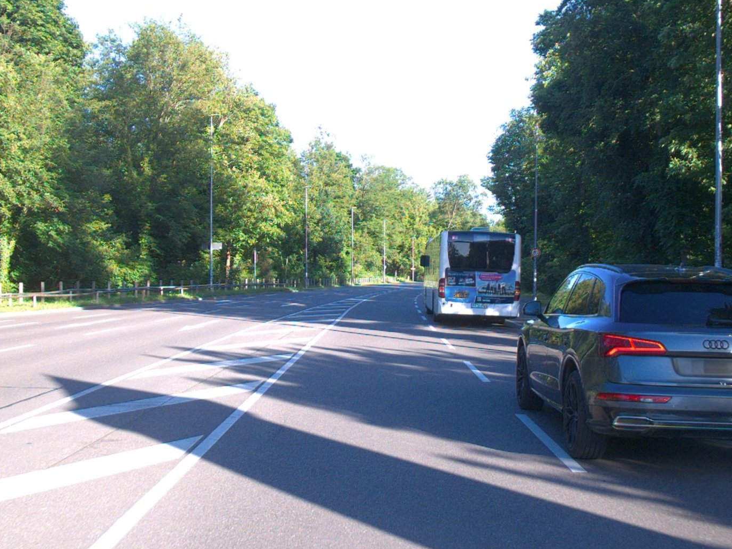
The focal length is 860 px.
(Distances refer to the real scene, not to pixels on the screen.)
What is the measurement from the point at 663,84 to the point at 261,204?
4184 centimetres

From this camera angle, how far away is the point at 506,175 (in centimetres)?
7948

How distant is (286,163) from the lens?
72.5m

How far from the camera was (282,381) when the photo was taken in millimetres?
12594

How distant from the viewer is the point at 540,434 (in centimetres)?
878

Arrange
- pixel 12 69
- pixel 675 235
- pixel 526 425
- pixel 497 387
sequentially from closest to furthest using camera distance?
pixel 526 425 → pixel 497 387 → pixel 675 235 → pixel 12 69

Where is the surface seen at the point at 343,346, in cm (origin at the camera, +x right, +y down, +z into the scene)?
(-49, 150, 1894)

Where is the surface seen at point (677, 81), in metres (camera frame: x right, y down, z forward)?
(10.40, -6.16, 28.91)

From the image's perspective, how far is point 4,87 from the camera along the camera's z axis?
1557 inches

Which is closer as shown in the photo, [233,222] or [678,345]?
[678,345]

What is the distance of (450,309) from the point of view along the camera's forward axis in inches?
1027

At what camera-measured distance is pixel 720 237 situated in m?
29.4

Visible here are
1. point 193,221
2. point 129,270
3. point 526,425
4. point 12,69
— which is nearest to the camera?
point 526,425

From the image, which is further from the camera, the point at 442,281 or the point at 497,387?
the point at 442,281

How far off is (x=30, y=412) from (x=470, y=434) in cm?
475

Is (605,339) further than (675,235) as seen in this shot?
No

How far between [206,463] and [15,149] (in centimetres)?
3324

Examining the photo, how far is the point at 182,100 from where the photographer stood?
5714 cm

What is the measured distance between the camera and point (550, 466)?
724 cm

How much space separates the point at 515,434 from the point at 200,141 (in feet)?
173

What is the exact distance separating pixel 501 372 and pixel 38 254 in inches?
1470

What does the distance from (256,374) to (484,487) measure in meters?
7.20

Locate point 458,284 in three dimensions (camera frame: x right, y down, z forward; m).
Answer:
(2.78, 0.30, 26.14)
